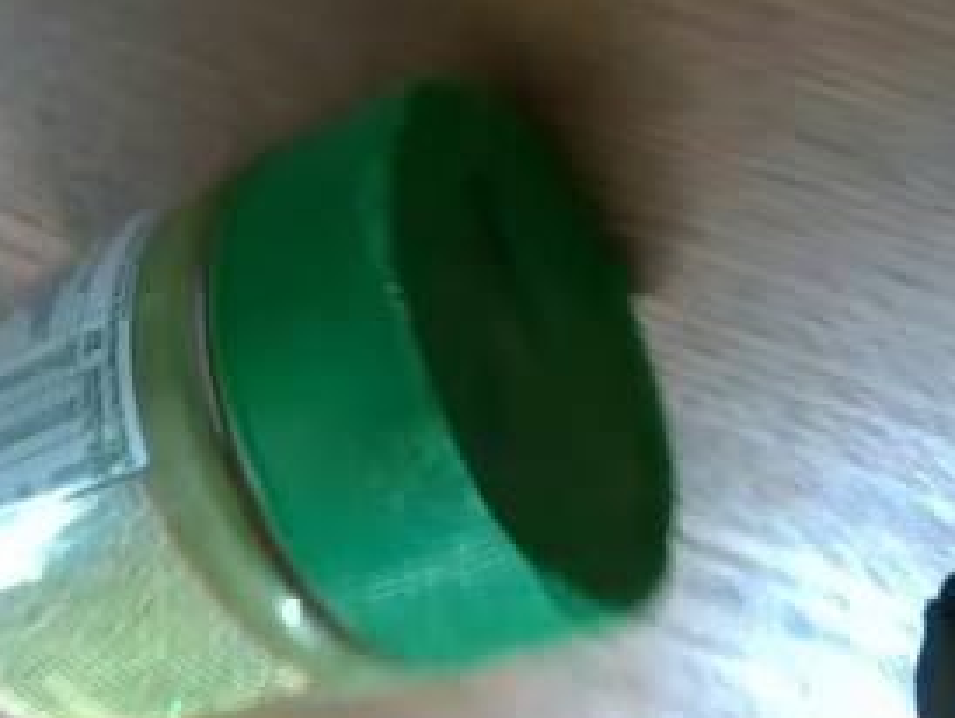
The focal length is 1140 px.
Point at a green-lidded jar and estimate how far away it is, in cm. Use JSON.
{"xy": [284, 468], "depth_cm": 11.6}
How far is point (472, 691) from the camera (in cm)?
21.1
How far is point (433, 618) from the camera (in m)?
0.12
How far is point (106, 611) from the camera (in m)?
0.13
